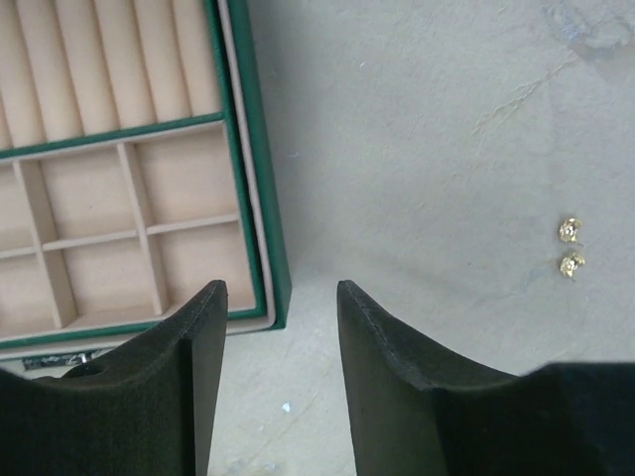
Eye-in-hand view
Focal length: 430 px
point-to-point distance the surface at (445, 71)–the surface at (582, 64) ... 2.7 inches
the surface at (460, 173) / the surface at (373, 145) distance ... 2.0 inches
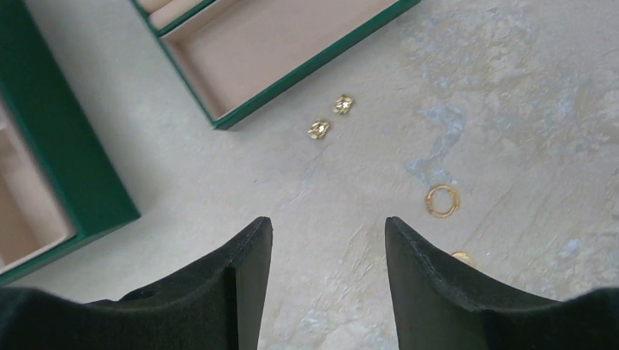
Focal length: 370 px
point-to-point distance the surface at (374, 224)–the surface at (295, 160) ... 2.7 inches
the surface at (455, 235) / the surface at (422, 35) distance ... 5.4 inches
